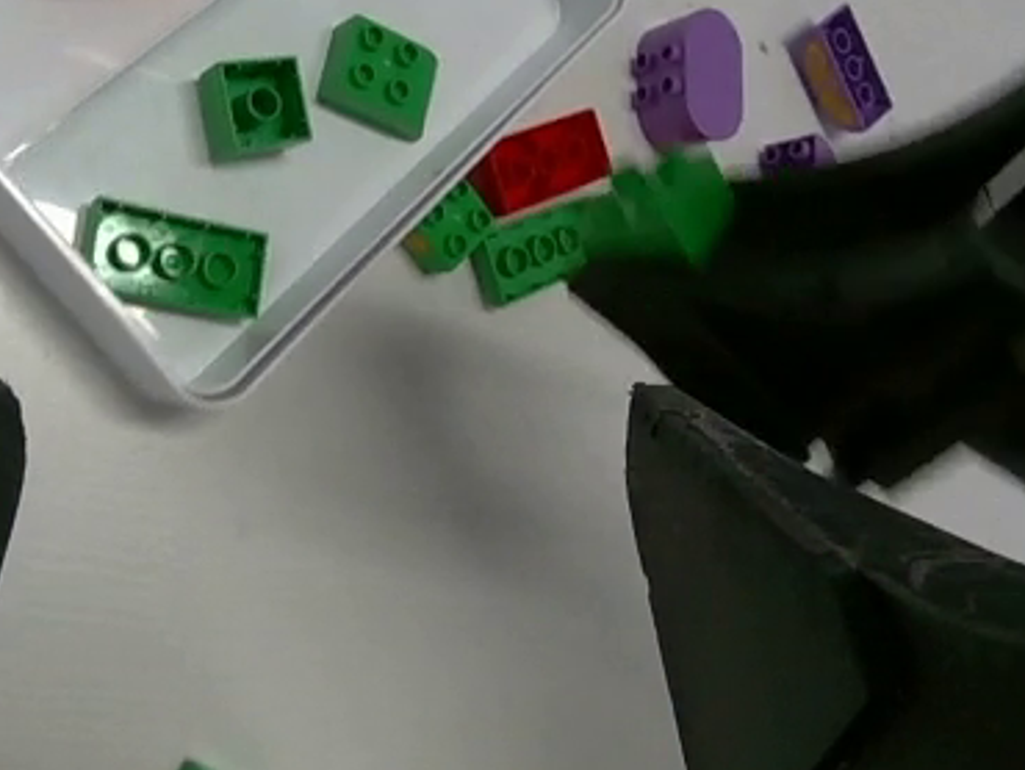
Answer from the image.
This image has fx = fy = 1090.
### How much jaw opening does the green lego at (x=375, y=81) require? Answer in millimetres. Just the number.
44

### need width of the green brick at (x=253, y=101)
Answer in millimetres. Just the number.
39

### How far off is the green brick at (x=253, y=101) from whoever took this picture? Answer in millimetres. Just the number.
401

